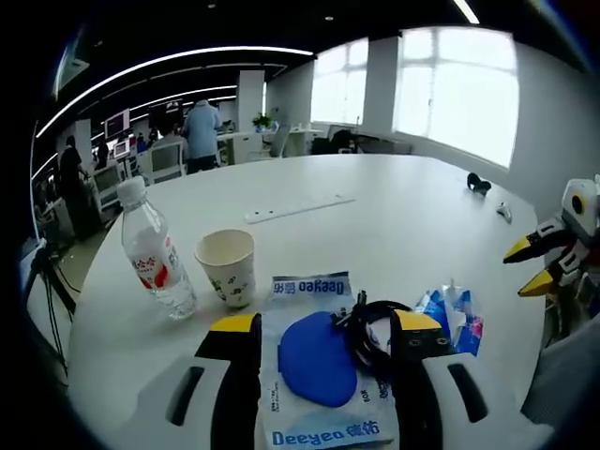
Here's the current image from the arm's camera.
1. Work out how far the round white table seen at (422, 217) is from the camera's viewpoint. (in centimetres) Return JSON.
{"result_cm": 47}
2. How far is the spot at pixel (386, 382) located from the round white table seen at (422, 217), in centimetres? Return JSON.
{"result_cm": 43}
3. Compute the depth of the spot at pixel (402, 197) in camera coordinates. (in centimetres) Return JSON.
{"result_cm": 58}
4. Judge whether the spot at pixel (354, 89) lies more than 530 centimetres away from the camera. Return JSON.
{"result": false}
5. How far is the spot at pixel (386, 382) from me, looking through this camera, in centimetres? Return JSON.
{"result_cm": 15}
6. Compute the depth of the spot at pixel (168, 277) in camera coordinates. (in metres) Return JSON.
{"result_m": 0.16}
